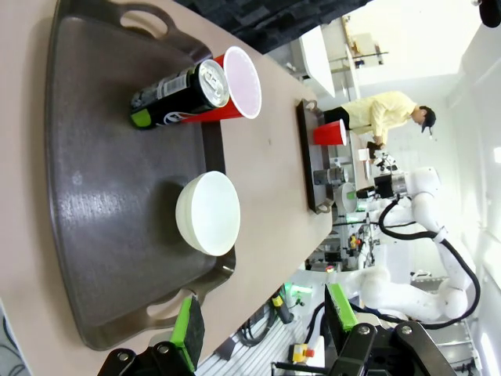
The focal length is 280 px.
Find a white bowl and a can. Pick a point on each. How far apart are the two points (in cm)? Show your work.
White bowl: pixel (207, 207), depth ≈ 36.8 cm
Can: pixel (197, 90), depth ≈ 26.7 cm
Difference across the image ≈ 12.0 cm
Depth difference = 36.8 − 26.7 = 10.1 cm
Total distance = √(difference across the image² + depth difference²) = √(12.0² + 10.1²) = 15.7 cm
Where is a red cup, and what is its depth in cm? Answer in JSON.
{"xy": [331, 133], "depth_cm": 91.8}
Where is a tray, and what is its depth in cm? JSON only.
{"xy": [117, 179], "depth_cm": 31.0}
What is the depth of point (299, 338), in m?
1.224
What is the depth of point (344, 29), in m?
3.301
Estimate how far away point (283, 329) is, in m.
1.056
